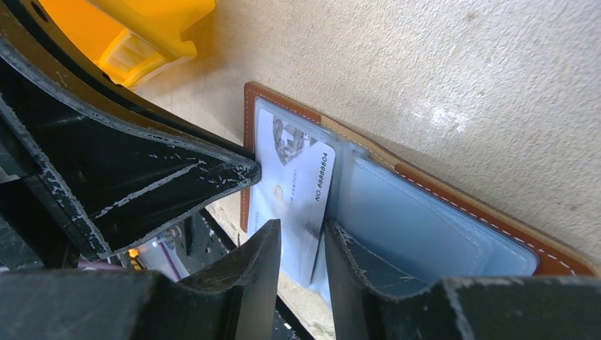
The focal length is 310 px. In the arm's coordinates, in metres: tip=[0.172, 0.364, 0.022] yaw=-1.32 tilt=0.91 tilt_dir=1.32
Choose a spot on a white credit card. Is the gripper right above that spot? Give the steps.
White credit card: pixel (295, 159)
Spot straight below the gripper: (310, 224)
Error right in the image ≈ -0.011 m
Error up in the image ≈ 0.031 m
Image right, in the arm's axes = (cos(yaw), sin(yaw)) = (cos(-1.32), sin(-1.32)) = (0.248, -0.969)
Image up, in the arm's axes = (-sin(yaw), cos(yaw)) = (0.969, 0.248)
Move = error right × image right + error up × image up = -0.011 × (0.248, -0.969) + 0.031 × (0.969, 0.248) = (0.027, 0.018) m
Goal = tip + move = (0.172, 0.364) + (0.027, 0.018) = (0.199, 0.382) m
Length of the move = √(0.027² + 0.018²) = 0.032 m
Lined up (within 0.02 m)? 0.032 ≥ 0.02, so no
